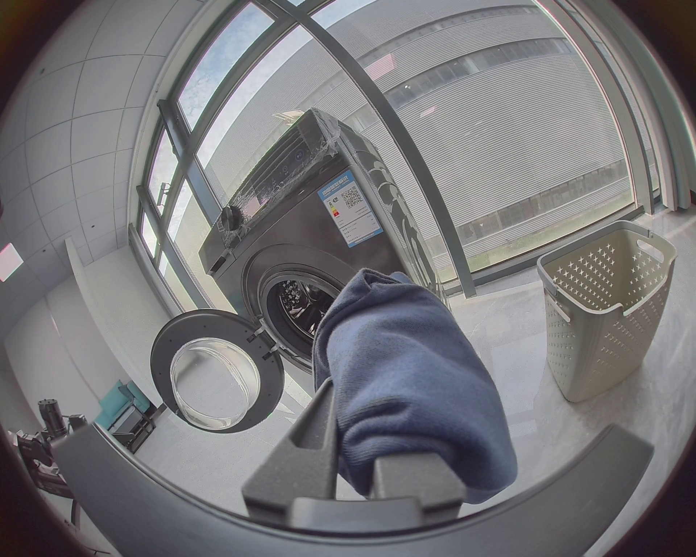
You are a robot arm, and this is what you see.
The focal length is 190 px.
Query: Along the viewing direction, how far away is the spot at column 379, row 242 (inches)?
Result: ~11.7in
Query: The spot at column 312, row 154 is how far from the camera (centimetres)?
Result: ~25.5cm
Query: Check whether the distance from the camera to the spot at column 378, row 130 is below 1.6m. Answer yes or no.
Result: yes
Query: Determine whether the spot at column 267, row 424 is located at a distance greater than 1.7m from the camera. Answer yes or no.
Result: no
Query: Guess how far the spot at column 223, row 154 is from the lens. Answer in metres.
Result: ~1.176m
